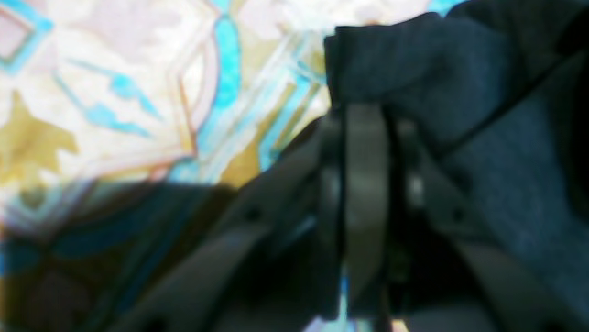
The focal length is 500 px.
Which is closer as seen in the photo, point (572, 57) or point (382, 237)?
point (382, 237)

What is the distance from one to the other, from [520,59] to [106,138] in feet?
0.351

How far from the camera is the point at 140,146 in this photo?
11.8cm

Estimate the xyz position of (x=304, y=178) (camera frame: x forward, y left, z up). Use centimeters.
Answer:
(9.3, -0.2, -0.2)

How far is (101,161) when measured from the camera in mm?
116

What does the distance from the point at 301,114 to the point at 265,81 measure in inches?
0.47

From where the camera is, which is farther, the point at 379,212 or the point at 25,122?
the point at 25,122

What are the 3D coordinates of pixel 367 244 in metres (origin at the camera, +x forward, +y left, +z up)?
(0.091, -0.014, -0.015)

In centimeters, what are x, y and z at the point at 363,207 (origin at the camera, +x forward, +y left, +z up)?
(9.0, -1.3, -0.8)

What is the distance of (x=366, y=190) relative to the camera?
9.0cm

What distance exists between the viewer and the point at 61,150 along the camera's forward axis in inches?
4.52

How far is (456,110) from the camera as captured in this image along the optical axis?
0.121 meters

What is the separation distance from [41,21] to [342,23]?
67mm

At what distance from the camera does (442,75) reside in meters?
0.121

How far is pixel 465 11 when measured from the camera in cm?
13.4

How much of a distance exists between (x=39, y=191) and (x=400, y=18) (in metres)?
0.095

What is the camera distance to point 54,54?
0.114m

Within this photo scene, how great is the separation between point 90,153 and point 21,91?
0.018 meters

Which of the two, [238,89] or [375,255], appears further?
[238,89]

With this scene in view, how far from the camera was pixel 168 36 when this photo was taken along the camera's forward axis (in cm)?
11.9

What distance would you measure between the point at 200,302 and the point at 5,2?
0.082 metres
